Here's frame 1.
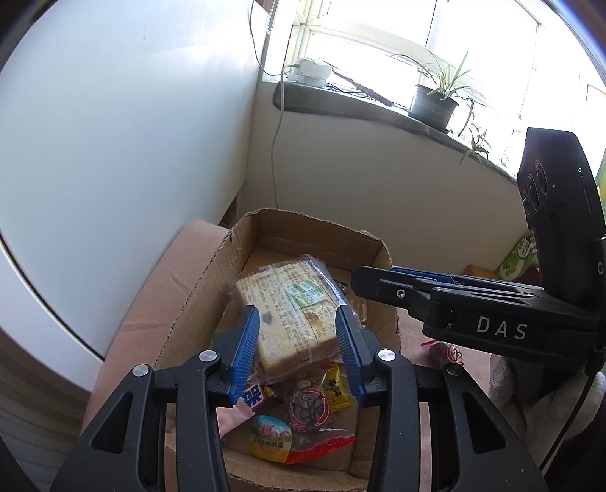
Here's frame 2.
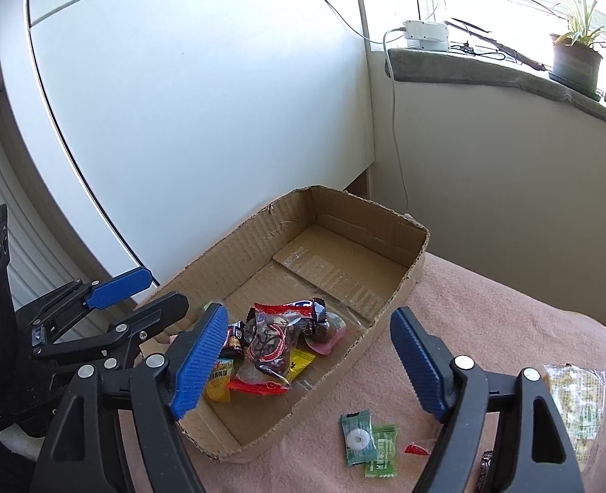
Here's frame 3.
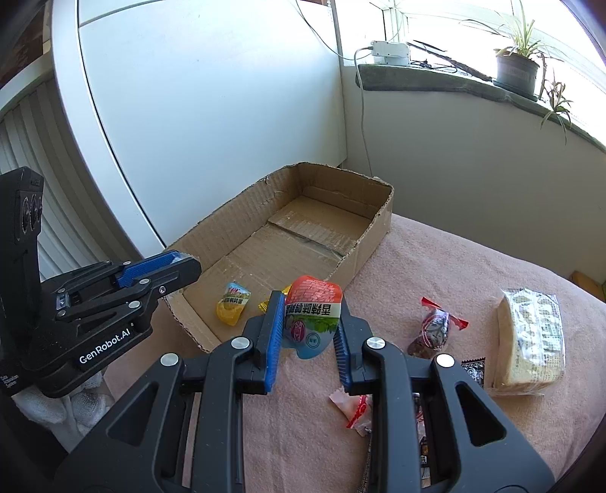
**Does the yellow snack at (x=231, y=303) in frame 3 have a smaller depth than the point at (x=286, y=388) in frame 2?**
nope

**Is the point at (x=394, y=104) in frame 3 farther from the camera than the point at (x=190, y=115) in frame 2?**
yep

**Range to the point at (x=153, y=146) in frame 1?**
19.9 cm

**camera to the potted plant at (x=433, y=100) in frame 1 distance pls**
47.3 cm

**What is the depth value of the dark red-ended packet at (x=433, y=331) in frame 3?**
15.8 cm

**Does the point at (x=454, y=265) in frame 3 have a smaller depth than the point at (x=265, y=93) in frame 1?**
yep

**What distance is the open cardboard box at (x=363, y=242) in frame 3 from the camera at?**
21.2 cm

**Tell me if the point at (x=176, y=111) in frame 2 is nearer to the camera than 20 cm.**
nope

